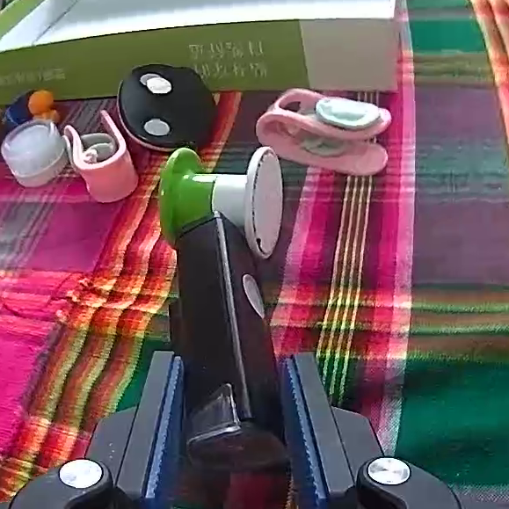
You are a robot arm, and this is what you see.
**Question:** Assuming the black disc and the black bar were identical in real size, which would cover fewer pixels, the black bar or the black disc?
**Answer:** the black disc

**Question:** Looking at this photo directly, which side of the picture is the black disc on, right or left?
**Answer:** left

